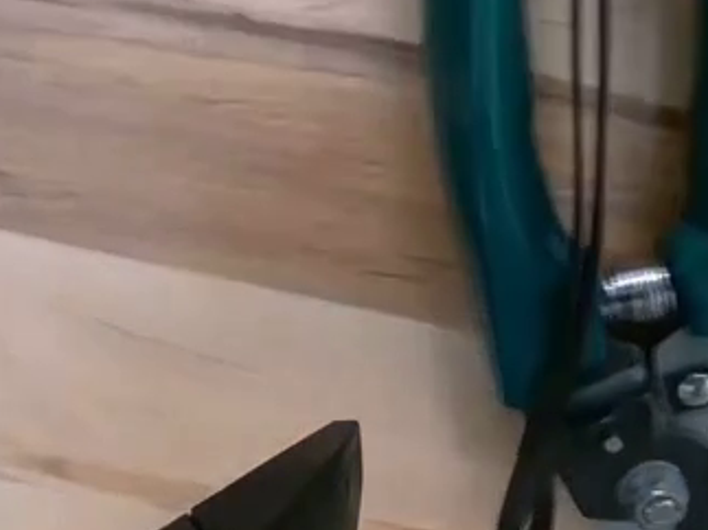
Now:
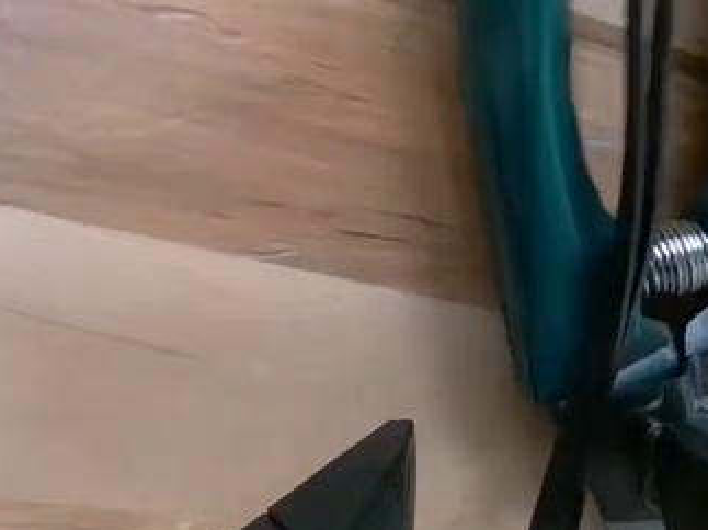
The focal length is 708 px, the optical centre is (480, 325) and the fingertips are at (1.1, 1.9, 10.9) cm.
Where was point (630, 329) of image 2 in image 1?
[587, 350]
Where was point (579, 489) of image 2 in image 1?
[549, 489]
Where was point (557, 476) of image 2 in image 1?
[523, 477]
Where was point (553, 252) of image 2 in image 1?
[512, 283]
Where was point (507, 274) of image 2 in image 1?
[482, 302]
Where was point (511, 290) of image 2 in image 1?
[485, 315]
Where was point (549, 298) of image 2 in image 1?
[511, 322]
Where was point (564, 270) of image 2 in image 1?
[525, 298]
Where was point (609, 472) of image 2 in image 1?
[584, 476]
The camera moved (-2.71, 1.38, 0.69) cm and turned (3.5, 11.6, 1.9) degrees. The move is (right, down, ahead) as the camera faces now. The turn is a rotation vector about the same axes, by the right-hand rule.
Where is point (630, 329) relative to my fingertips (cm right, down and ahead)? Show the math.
Same point in image 1: (587, 350)
Lens distortion: small
Corrected for the turn = (587, 350) rotated by (-3.5, -11.6, -1.9) degrees = (444, 392)
Parallax in x = 444 - 630 = -186 px
Pixels from centre = 444 - 480 = -36 px
Depth = (focal length * move right - pixels from centre * move ahead) / parallax = (708 * (-2.71) - (-36) * 0.69) / (-186) = (-1918.68 - (-24.84)) / (-186) = -1893.84 / (-186) = 10.2 cm
Right of the camera = (x - centre x) * depth / focal length = (630 - 480) * 10.2 / 708 = 2.2 cm
Down from the camera = (y - centre y) * depth / focal length = (329 - 325) * 10.2 / 708 = 0.1 cm
Offset = (right, down, depth) - fingertips = (2.2, 0.1, 10.2) - (1.1, 1.9, 10.9) = (1.1, -1.8, -0.7) cm
Would closing now pinch that exact spot? no
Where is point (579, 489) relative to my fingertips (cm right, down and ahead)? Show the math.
Same point in image 1: (549, 489)
Lens distortion: small
Corrected for the turn = (549, 489) rotated by (-3.5, -11.6, -1.9) degrees = (411, 535)
Parallax in x = 411 - 579 = -168 px
Pixels from centre = 411 - 480 = -69 px
Depth = (focal length * move right - pixels from centre * move ahead) / parallax = (708 * (-2.71) - (-69) * 0.69) / (-168) = (-1918.68 - (-47.61)) / (-168) = -1871.07 / (-168) = 11.1 cm
Right of the camera = (x - centre x) * depth / focal length = (579 - 480) * 11.1 / 708 = 1.6 cm
Down from the camera = (y - centre y) * depth / focal length = (489 - 325) * 11.1 / 708 = 2.6 cm
Offset = (right, down, depth) - fingertips = (1.6, 2.6, 11.1) - (1.1, 1.9, 10.9) = (0.5, 0.7, 0.2) cm
Would closing now pinch that exact spot? yes
